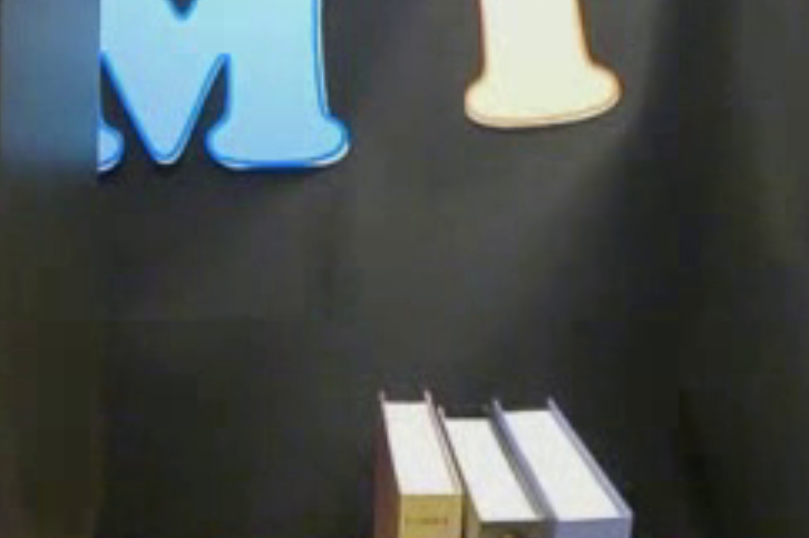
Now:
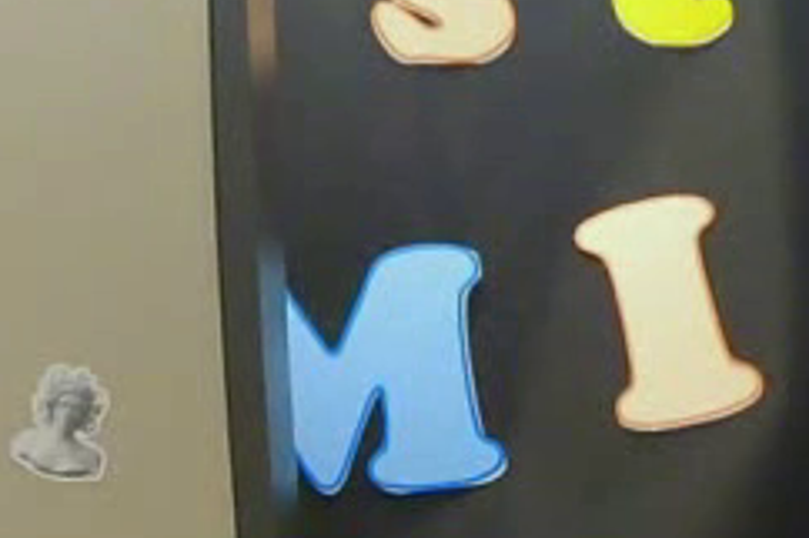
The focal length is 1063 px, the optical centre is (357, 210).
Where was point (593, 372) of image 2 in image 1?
[446, 61]
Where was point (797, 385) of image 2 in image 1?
[655, 96]
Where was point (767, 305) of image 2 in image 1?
[634, 13]
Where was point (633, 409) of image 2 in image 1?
[483, 102]
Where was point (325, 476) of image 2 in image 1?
[162, 143]
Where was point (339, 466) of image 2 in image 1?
[177, 133]
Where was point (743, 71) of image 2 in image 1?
out of view
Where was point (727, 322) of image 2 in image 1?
[590, 25]
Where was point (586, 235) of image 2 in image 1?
out of view
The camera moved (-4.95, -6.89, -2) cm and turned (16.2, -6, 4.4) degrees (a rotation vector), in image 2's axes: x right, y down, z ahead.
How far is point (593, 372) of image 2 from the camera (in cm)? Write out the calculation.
Match in image 1: (446, 61)
Lens distortion: too large to triangulate
Depth ≈ 112.5 cm
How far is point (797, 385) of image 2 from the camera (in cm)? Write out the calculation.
Match in image 1: (655, 96)
Lens distortion: too large to triangulate
Depth ≈ 111.0 cm
